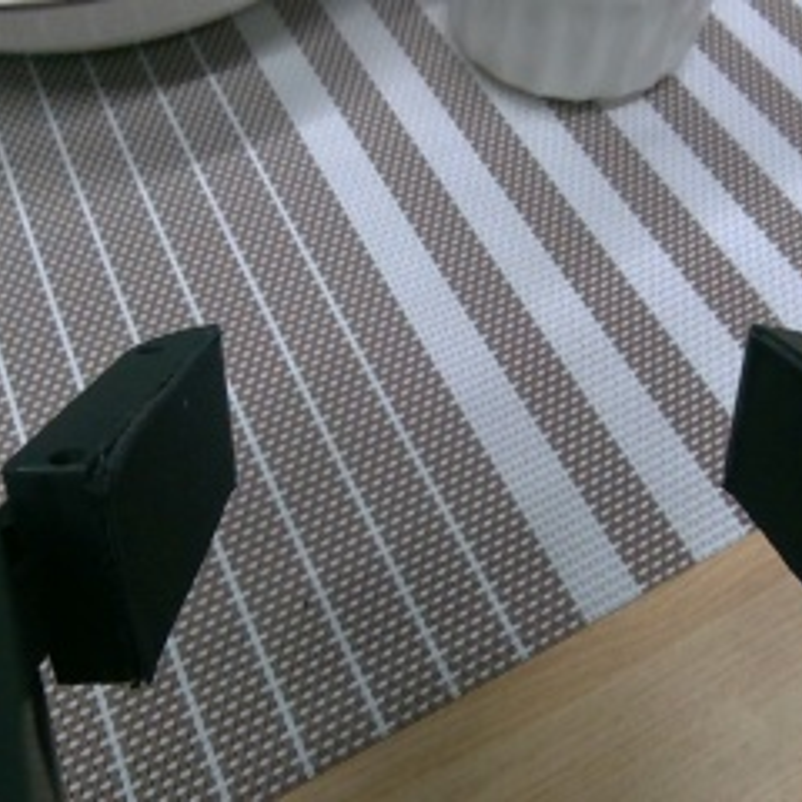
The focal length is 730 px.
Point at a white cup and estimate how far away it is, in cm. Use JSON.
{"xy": [569, 48], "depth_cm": 16.2}
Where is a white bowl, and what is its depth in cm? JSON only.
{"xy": [81, 31], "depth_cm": 15.2}
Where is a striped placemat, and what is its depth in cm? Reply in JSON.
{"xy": [482, 265], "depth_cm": 15.4}
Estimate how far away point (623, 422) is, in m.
0.139
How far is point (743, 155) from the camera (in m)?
0.169
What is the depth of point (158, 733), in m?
0.114
